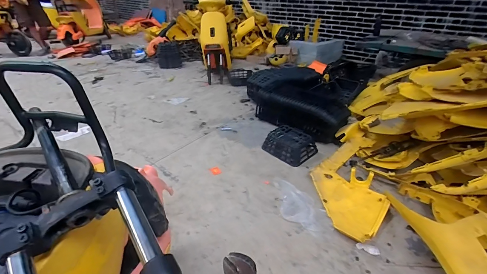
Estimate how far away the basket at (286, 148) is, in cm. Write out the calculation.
Edge pixels: (269, 133), (312, 157)
Physical span ≈ 32.5 cm
Span in pixels = √((312 − 269)² + (157 − 133)²) = 49 px
Focal length ≈ 250 px
Depth = focal length × physical span ÷ span in pixels = 250 × 32.5 ÷ 49 = 165.8 cm
